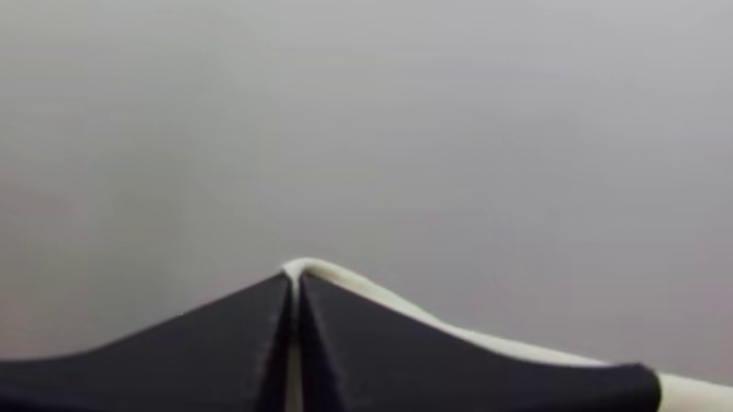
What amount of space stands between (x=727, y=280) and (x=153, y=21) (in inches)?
37.30

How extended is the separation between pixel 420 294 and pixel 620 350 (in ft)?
1.166

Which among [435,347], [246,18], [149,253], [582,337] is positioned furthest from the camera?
[582,337]

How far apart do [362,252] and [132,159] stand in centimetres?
29.7

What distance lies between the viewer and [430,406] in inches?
1.76

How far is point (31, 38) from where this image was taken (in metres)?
0.502

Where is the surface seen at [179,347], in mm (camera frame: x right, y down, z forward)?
(-23, 18, 60)

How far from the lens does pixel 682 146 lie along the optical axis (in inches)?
25.63

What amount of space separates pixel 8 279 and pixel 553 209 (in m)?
0.733

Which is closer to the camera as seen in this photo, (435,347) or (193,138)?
(435,347)

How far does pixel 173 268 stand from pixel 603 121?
57.7 centimetres

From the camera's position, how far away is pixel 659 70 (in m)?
0.612

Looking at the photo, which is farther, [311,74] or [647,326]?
[647,326]

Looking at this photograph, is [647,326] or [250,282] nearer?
[250,282]

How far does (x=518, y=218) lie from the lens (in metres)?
0.646

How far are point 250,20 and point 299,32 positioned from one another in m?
0.056

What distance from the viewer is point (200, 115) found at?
1.849 ft

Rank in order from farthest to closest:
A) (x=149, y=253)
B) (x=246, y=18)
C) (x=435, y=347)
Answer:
(x=149, y=253) > (x=246, y=18) > (x=435, y=347)

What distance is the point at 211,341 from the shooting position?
0.065 meters

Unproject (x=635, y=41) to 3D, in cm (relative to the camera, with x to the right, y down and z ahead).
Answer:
(35.9, -20.1, 59.6)

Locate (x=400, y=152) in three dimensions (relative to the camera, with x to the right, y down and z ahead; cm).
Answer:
(4.0, -6.2, 60.4)

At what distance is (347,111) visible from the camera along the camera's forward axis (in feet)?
1.914

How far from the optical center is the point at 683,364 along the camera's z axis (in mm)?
758
